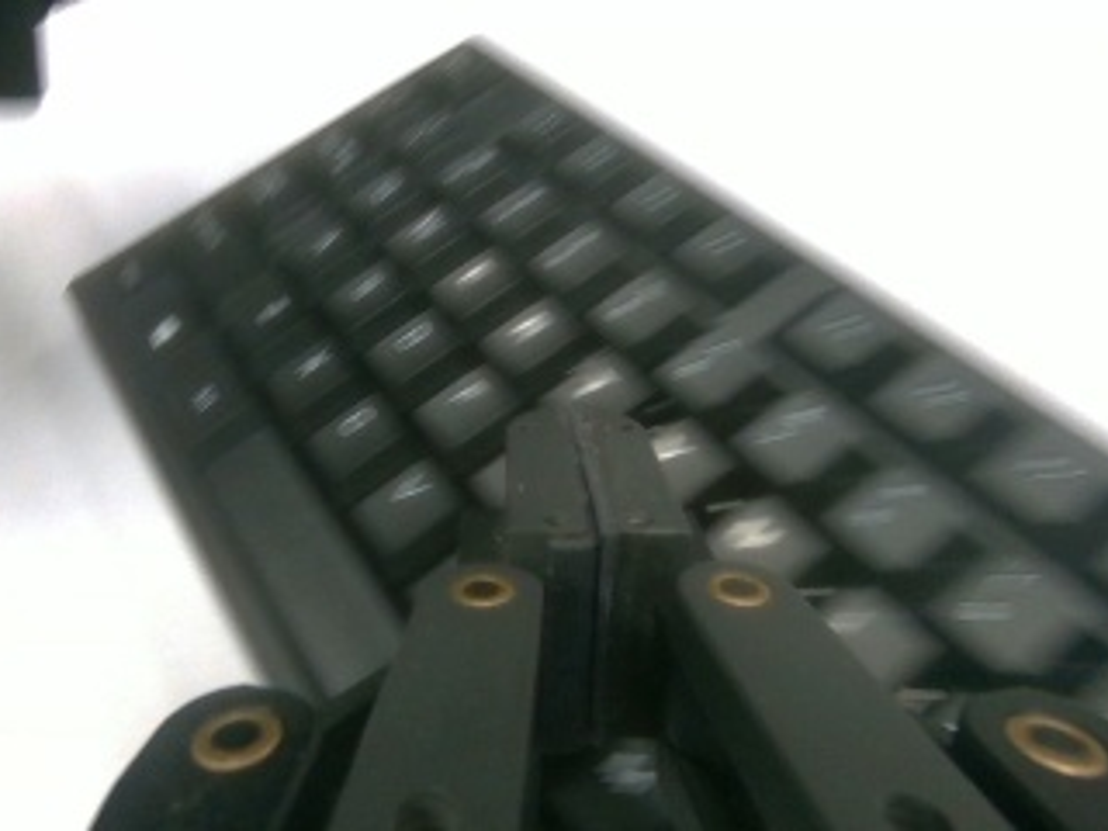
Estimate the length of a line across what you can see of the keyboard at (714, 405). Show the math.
True size ≈ 19.4 cm
Endpoints: (93, 333), (1107, 452)
Size in pixels = √((1107 − 93)² + (452 − 333)²) = 1021 px
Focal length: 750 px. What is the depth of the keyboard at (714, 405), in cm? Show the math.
Distance from the camera = focal length × true size / size in pixels = 750 × 19.4 / 1021 = 14.3 cm
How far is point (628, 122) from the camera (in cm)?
20.5
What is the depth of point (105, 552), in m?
0.157
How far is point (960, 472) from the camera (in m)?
0.115
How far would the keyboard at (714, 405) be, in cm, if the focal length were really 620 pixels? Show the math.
Distance from the camera = focal length × true size / size in pixels = 620 × 19.4 / 1021 = 11.8 cm
